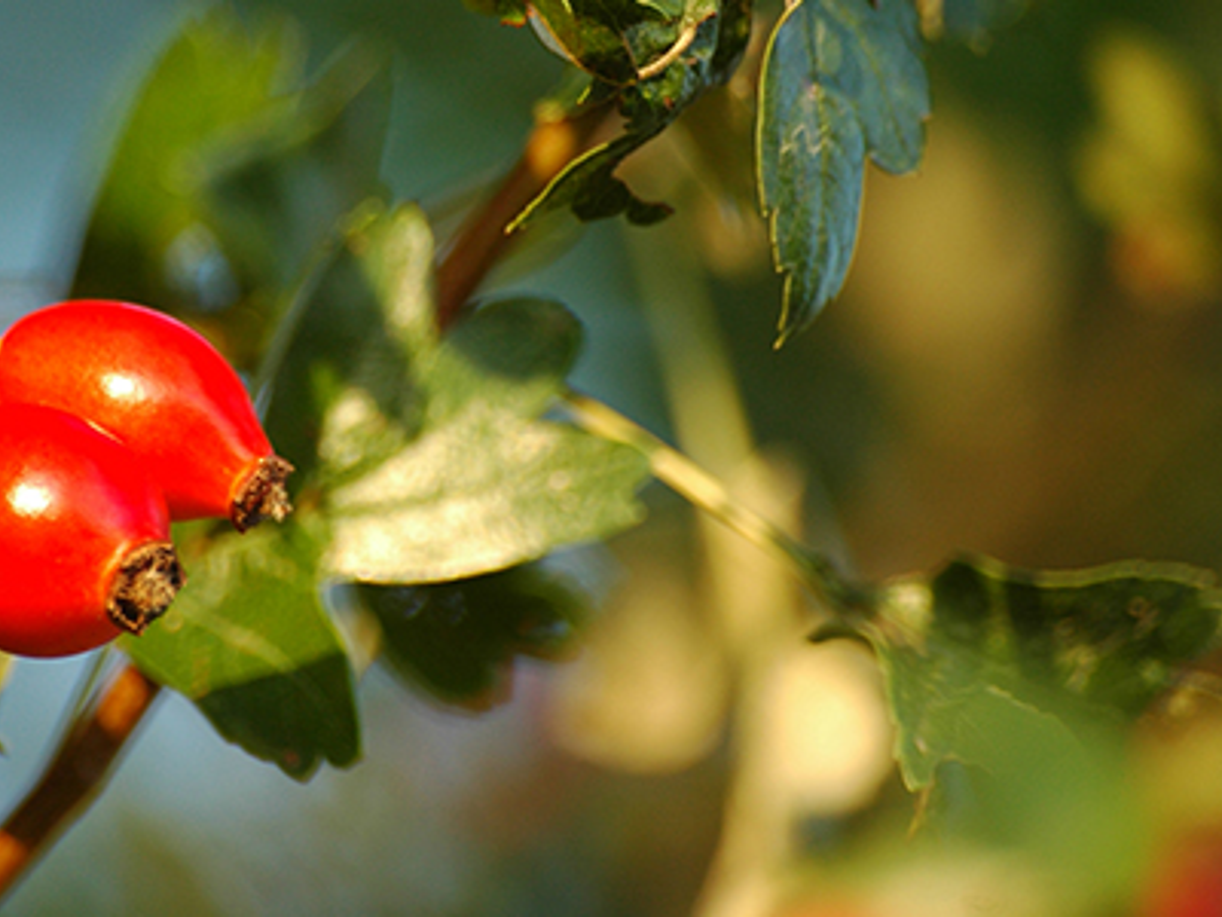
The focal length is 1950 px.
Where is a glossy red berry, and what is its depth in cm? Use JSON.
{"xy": [151, 401], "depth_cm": 11.0}
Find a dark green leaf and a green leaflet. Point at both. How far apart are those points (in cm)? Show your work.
Dark green leaf: at (1034, 649), depth ≈ 13.1 cm
Green leaflet: at (438, 423), depth ≈ 13.2 cm
Offset in the image plane ≈ 4.3 cm
Depth offset = 13.2 − 13.1 = 0.1 cm
Straight-line distance = √(offset in the image plane² + depth offset²) = √(4.3² + 0.1²) = 4.3 cm
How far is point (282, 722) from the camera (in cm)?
12.6
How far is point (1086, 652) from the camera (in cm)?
13.0
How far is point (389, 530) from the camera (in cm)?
13.0
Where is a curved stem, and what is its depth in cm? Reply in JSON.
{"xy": [719, 502], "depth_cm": 14.0}
